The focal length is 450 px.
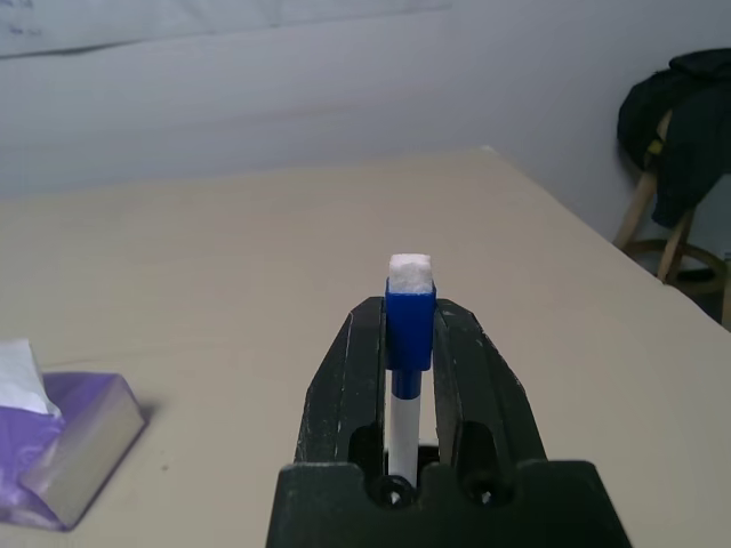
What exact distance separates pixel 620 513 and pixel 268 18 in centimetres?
128.9

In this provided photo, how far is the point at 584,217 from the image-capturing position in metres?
1.63

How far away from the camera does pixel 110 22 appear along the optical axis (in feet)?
3.78

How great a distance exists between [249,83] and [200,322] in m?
0.95

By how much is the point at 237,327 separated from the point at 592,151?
143.8 cm

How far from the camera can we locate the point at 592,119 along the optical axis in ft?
4.77

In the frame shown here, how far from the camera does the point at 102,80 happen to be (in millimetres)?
1214

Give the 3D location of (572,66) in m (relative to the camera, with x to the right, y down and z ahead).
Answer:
(0.645, -0.614, 1.358)

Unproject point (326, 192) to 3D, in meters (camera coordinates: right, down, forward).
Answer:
(-0.064, -0.152, 0.881)

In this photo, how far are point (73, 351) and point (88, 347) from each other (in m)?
0.02

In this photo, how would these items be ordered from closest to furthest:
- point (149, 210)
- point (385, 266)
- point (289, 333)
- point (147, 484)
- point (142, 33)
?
point (147, 484)
point (289, 333)
point (385, 266)
point (149, 210)
point (142, 33)

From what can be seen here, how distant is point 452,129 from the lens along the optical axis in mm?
1410

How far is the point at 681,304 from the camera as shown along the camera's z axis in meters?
0.47

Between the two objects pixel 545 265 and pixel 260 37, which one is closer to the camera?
pixel 545 265

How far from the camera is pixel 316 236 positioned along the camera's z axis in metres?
0.70

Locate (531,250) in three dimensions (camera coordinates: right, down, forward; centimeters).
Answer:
(23.1, -2.6, 60.5)

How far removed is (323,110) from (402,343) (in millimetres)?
1303

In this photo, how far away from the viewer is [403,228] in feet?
2.30

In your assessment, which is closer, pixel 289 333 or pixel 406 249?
pixel 289 333

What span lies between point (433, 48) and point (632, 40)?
601 millimetres

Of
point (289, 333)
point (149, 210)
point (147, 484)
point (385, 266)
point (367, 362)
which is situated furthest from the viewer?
point (149, 210)

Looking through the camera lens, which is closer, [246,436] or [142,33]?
[246,436]

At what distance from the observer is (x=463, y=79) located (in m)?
1.34
